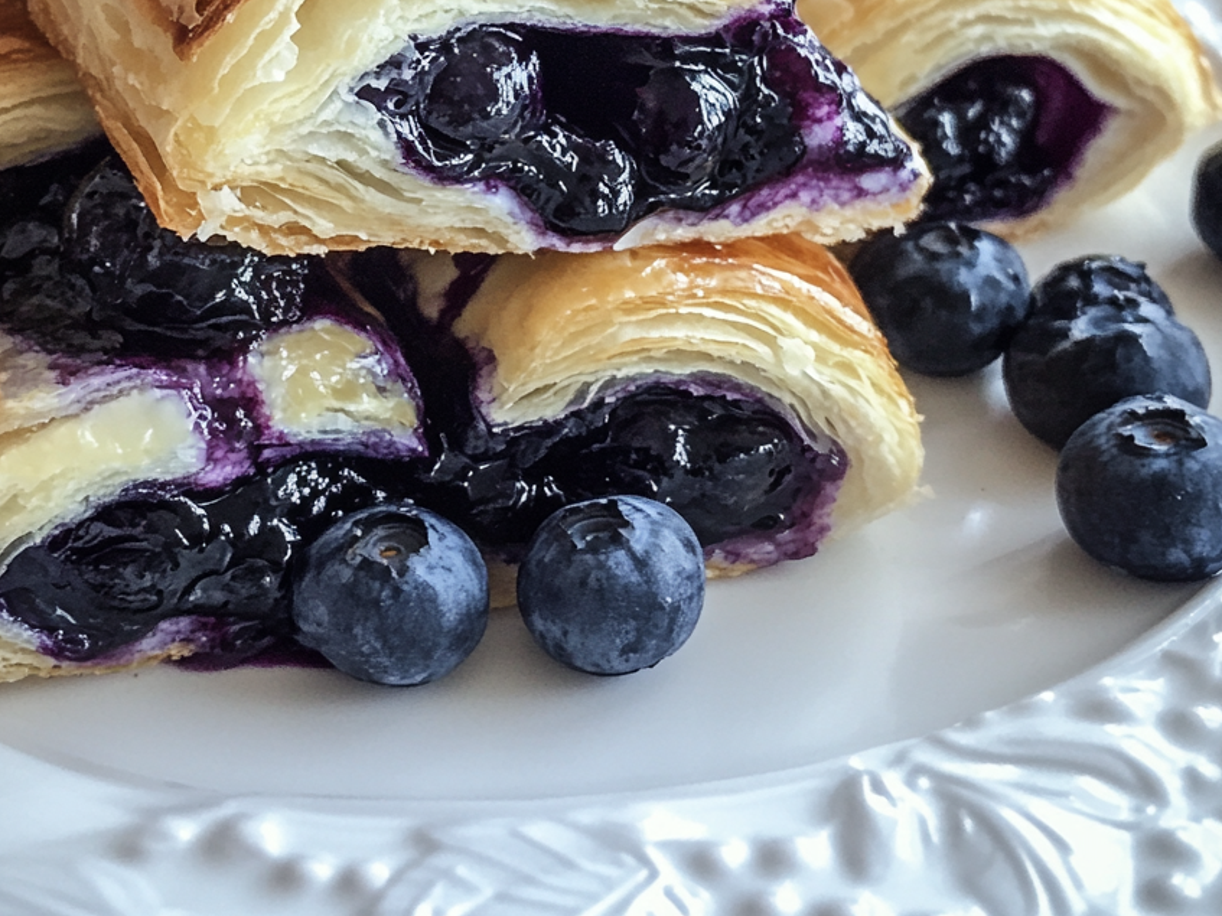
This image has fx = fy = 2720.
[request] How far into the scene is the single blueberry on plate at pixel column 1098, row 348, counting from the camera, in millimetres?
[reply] approx. 247 mm
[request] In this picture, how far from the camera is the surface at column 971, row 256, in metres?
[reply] approx. 0.258 m
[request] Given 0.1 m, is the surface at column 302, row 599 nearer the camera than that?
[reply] no
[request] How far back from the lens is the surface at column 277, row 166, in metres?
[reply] approx. 0.215 m
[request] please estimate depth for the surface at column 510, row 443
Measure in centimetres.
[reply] approx. 23.2 cm
